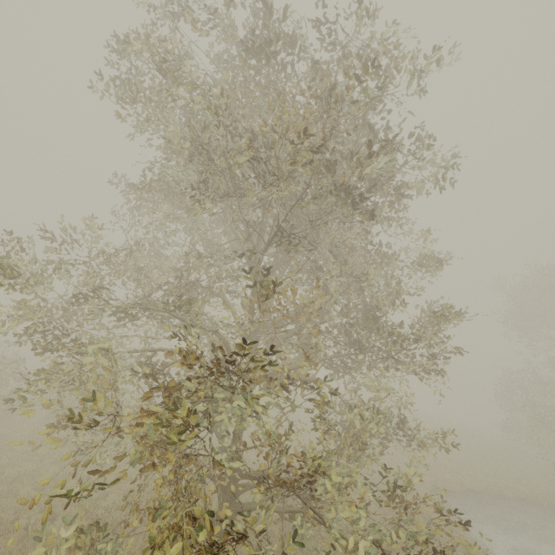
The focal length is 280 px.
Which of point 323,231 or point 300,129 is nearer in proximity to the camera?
point 300,129

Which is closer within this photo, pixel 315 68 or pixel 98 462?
pixel 315 68

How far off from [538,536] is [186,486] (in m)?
19.1

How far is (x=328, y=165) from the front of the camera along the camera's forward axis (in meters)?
4.96

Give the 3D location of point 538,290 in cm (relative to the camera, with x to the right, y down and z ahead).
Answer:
(2380, 114, 2527)

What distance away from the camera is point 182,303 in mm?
6102

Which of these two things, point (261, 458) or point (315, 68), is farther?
point (261, 458)

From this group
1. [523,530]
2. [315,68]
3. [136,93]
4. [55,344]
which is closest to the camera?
[315,68]

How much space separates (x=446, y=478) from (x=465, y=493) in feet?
3.51

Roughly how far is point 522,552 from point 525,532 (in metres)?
2.34

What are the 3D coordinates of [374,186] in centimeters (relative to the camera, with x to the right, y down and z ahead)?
(180, -169, 516)

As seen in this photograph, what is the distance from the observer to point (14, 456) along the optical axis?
11773 mm

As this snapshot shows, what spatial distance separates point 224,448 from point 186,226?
633cm

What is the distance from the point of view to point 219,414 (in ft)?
17.2

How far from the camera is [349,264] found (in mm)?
7824

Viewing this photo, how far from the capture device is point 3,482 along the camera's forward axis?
10.0 meters

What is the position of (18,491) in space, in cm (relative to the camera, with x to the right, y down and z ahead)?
(-898, 741, 962)

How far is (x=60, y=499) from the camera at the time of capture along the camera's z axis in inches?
370

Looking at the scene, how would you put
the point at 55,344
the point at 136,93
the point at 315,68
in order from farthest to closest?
the point at 55,344
the point at 136,93
the point at 315,68

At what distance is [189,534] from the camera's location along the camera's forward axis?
2.99m

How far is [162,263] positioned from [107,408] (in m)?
7.19

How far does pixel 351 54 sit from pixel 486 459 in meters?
29.3
